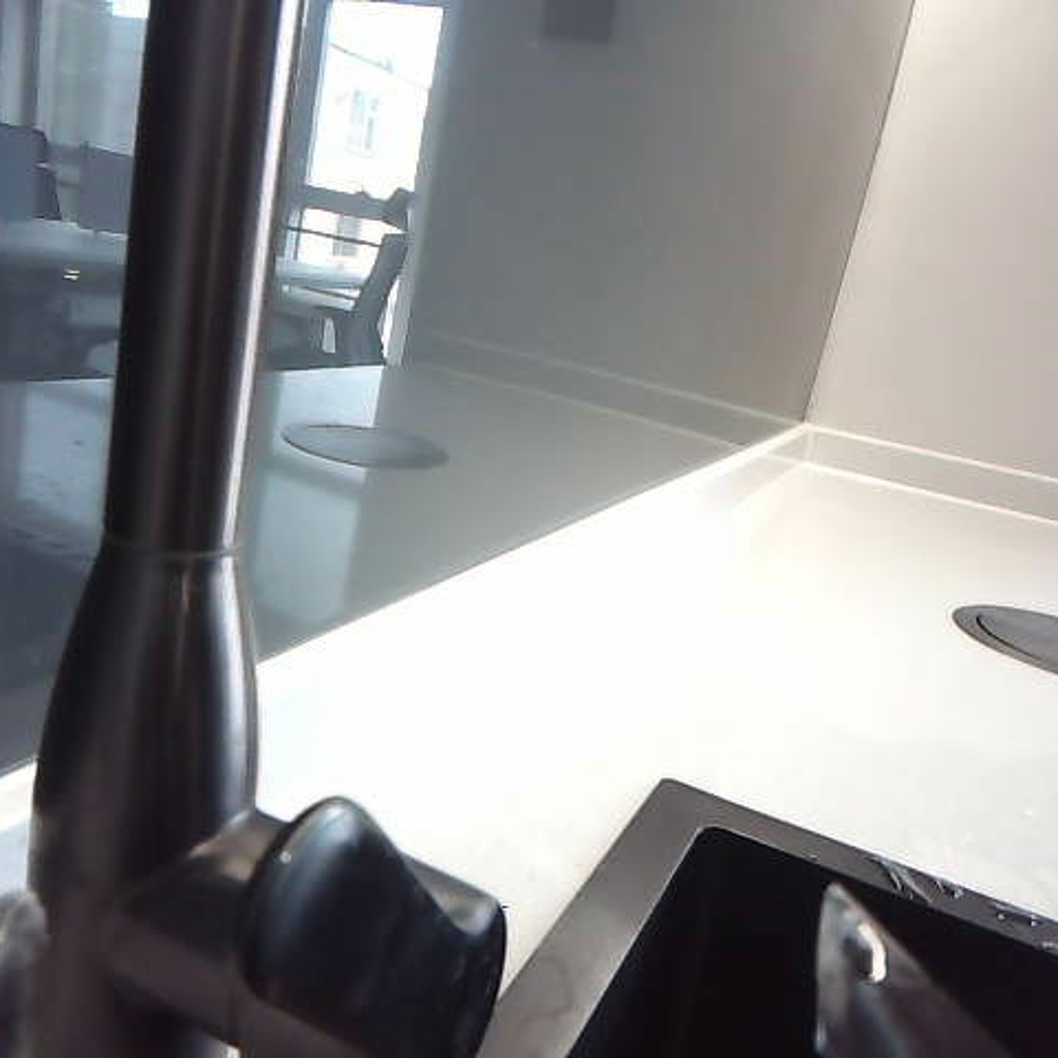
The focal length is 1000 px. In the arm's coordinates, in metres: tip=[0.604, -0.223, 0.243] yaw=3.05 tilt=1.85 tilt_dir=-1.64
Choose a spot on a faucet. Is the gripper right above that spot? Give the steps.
Faucet: pixel (175, 441)
Where the gripper would land: below the image
Gap right in the image ≈ -0.053 m
Gap up in the image ≈ 0.088 m
Image right, in the arm's axes = (cos(yaw), sin(yaw)) = (cos(3.05), sin(3.05)) = (-0.996, 0.091)
Image up, in the arm's axes = (-sin(yaw), cos(yaw)) = (-0.091, -0.996)
Move = gap right × image right + gap up × image up = -0.053 × (-0.996, 0.091) + 0.088 × (-0.091, -0.996) = (0.045, -0.092) m
Goal = tip + move = (0.604, -0.223) + (0.045, -0.092) = (0.649, -0.315) m
Distance to move = √(0.045² + (-0.092)²) = 0.102 m
Lined up (within 0.02 m)? 0.102 ≥ 0.02, so no
